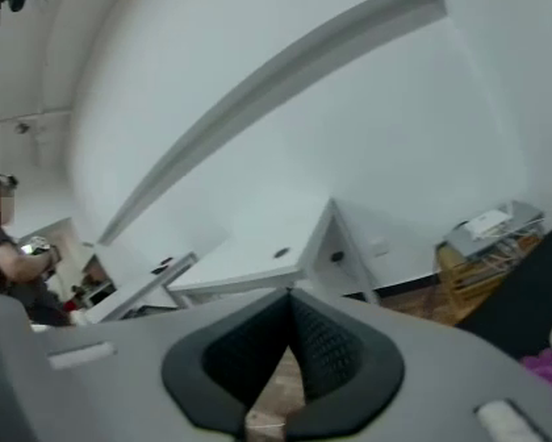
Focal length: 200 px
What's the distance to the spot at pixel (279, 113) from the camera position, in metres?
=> Its depth is about 0.926 m.
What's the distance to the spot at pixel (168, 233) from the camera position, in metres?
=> Its depth is about 1.839 m.
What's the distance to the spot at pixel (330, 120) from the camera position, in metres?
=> Its depth is about 0.842 m.
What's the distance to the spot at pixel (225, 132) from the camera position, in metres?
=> Its depth is about 1.100 m.
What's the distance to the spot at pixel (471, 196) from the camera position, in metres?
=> Its depth is about 0.702 m.
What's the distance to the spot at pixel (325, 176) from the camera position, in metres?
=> Its depth is about 0.978 m.
